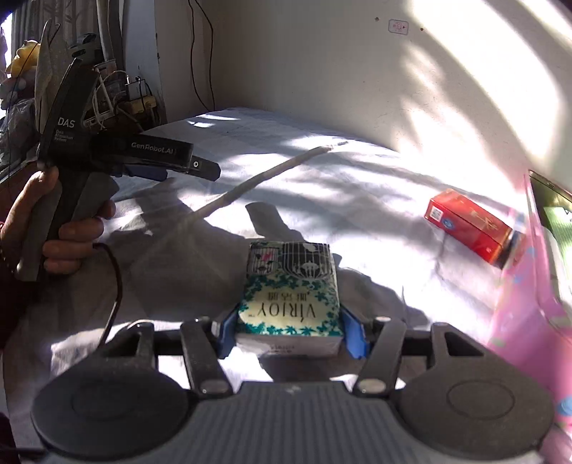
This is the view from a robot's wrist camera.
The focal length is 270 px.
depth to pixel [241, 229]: 21.6 cm
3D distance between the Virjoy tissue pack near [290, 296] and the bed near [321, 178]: 18.9 cm
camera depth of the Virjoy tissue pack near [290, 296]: 12.4 cm
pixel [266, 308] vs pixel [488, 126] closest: pixel [266, 308]
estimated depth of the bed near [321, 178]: 28.2 cm
